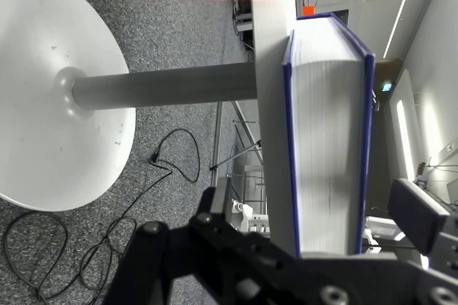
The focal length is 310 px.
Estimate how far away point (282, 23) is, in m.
0.193
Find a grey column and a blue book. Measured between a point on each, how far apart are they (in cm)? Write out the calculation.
Grey column: pixel (223, 83), depth ≈ 72.2 cm
Blue book: pixel (329, 62), depth ≈ 12.3 cm
Offset across the image ≈ 16.7 cm
Depth offset = 72.2 − 12.3 = 59.9 cm
Straight-line distance = √(offset across the image² + depth offset²) = √(16.7² + 59.9²) = 62.2 cm
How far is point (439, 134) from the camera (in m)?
3.943
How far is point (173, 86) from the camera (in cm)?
74.1
